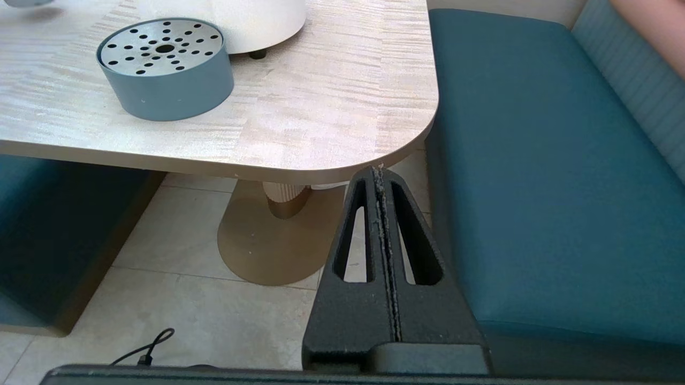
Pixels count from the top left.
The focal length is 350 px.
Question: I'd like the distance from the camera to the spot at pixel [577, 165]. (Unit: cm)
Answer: It's about 69.9 centimeters away.

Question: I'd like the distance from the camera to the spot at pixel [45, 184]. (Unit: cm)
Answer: It's about 72.0 centimeters away.

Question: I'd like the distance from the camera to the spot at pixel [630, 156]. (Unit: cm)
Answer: It's about 71.8 centimeters away.

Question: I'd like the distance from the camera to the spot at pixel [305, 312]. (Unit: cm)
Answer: It's about 98.6 centimeters away.

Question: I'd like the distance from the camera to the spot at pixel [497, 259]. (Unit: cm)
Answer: It's about 56.4 centimeters away.

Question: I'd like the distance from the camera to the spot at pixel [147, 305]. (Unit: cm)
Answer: It's about 99.2 centimeters away.

